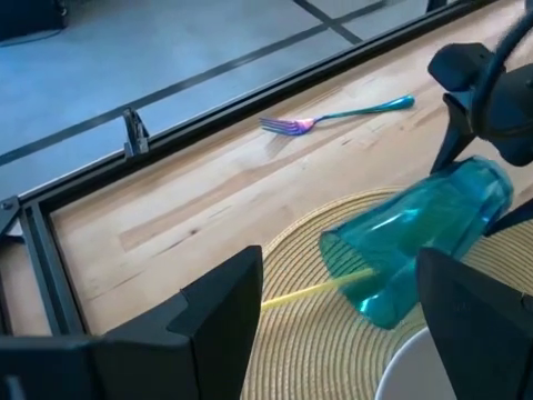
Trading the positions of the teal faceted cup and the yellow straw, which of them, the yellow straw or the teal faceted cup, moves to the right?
The yellow straw
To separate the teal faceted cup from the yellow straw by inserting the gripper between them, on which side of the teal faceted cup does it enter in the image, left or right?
Left
